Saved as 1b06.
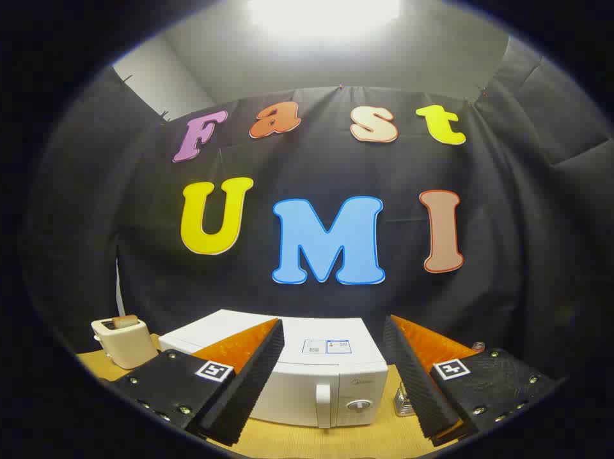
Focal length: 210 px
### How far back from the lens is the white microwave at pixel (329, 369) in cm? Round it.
23

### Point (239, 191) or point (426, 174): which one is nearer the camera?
point (426, 174)

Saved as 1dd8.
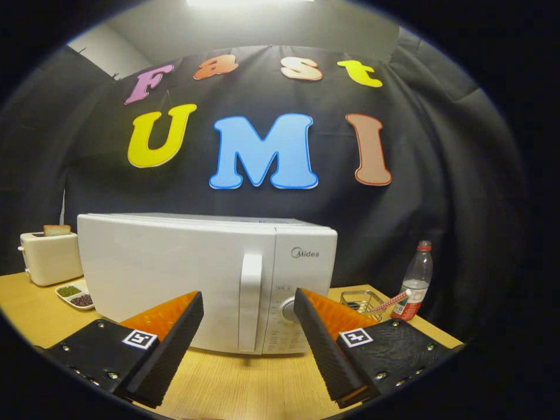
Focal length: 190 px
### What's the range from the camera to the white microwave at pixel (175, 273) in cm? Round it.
19

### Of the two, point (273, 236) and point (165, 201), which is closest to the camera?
point (273, 236)

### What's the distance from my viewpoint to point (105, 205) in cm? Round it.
51

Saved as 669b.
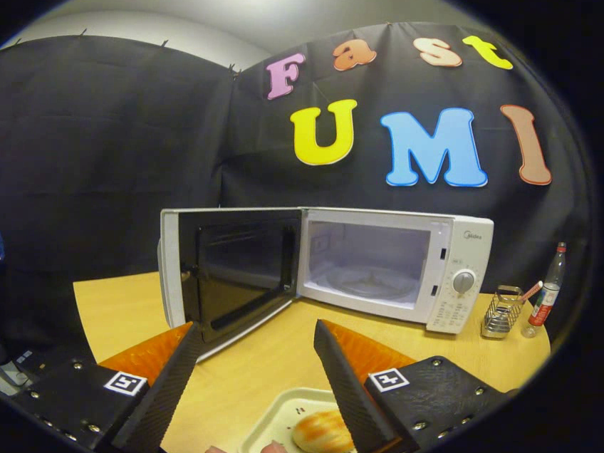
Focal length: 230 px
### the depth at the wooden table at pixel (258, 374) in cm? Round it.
25

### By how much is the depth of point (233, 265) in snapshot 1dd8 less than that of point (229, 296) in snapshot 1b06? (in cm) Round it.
40

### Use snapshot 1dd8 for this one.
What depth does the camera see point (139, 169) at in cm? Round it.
53

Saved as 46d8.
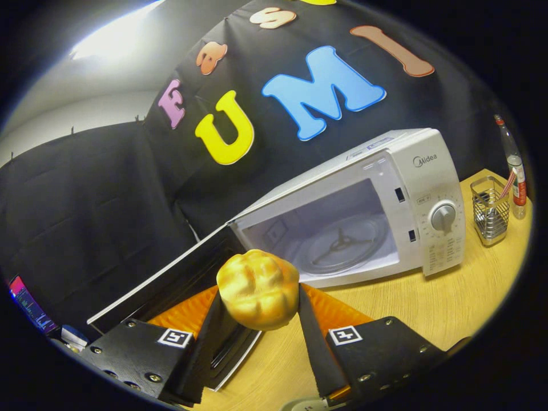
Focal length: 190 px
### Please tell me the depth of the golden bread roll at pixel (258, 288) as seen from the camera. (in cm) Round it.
11

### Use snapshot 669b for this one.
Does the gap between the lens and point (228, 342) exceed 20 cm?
yes

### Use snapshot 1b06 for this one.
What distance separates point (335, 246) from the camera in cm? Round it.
57

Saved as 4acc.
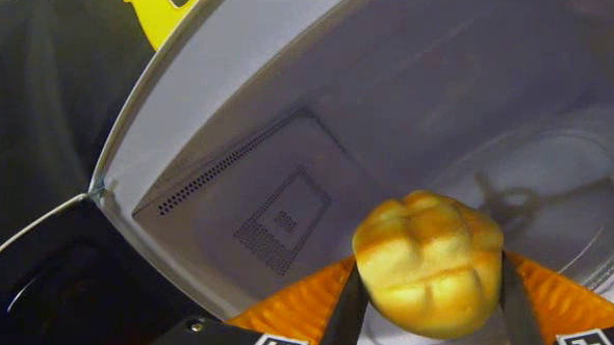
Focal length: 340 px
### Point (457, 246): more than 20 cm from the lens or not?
no

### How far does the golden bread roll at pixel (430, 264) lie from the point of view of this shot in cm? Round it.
11

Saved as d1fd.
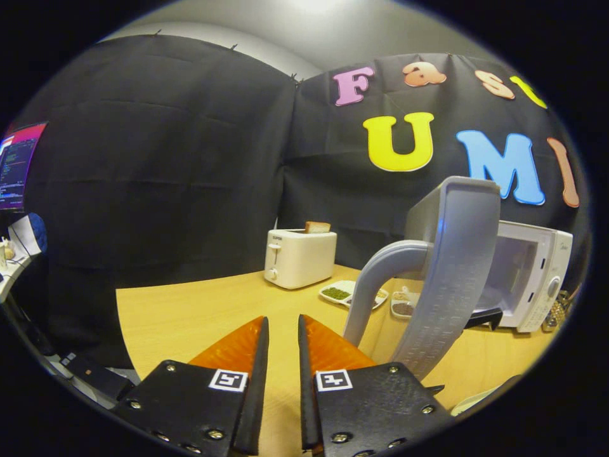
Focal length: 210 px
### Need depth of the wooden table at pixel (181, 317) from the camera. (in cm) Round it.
28

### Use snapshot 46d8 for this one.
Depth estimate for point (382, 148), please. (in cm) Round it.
19

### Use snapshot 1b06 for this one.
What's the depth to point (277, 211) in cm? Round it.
62

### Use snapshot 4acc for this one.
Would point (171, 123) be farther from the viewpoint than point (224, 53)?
yes

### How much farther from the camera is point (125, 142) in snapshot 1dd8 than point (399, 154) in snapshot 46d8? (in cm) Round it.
36

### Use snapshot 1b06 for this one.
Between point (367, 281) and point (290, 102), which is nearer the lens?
point (367, 281)

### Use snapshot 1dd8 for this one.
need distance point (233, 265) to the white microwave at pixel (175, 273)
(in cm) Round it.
7

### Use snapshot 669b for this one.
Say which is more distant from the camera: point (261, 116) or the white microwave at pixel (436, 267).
point (261, 116)

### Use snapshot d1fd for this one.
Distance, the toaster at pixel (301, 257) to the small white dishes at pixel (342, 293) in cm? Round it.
14

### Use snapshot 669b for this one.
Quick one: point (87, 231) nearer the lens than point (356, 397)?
no

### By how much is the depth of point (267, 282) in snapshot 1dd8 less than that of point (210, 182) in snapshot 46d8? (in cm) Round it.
62

